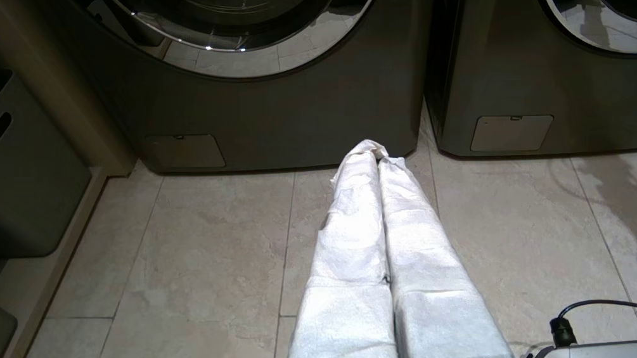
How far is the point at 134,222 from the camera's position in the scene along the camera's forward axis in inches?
39.98

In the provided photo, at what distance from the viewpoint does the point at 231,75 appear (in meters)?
0.80

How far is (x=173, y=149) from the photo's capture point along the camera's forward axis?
3.270 ft

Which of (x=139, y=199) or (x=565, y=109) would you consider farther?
(x=139, y=199)

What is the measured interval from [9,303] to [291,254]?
1.949 ft

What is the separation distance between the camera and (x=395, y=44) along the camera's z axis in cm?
76.2

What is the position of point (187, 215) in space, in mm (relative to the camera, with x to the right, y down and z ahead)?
(-315, 89, 1009)

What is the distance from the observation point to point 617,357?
46.9cm

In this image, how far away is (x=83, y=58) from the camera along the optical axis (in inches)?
31.76

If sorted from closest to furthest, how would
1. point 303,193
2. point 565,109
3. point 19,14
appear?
point 19,14 → point 565,109 → point 303,193

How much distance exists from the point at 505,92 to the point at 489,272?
371 millimetres

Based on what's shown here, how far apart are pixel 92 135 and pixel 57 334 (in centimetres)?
43.3

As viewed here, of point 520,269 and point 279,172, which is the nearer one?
point 520,269

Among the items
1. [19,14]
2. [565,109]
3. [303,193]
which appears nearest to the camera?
[19,14]

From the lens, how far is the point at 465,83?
2.711 feet

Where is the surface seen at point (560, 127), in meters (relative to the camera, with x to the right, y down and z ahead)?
(0.540, -0.116, 0.887)

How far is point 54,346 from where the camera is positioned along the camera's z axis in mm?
843

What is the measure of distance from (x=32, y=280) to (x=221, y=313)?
0.43m

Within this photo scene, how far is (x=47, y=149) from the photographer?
2.921 feet

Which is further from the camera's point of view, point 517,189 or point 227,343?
point 517,189

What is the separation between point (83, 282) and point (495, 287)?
2.890 feet

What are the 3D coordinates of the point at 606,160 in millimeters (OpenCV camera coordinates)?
(693, -45, 946)

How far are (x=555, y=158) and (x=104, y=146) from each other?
1.08 metres
